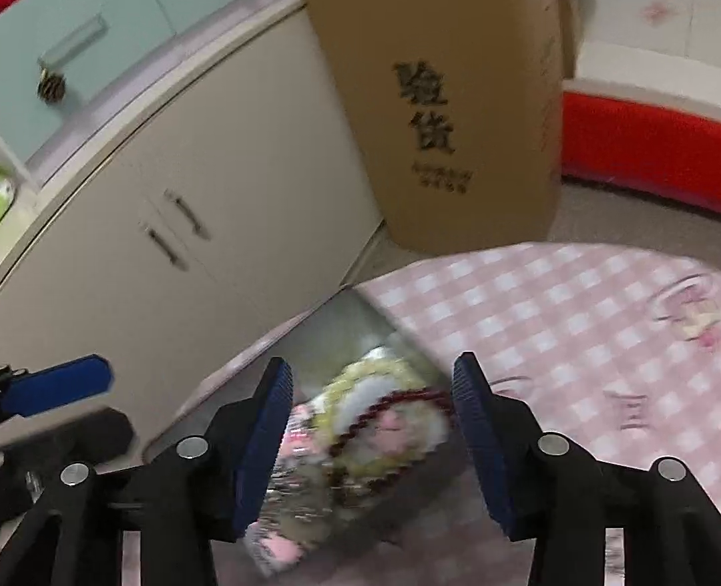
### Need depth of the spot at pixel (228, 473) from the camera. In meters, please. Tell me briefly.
0.075 m or so.

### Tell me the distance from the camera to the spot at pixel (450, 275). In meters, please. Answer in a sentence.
The depth is 0.270 m.

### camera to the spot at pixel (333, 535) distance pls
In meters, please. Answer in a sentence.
It's roughly 0.190 m from the lens.

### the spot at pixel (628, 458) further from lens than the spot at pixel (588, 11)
no

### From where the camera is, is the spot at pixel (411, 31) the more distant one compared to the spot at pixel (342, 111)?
no

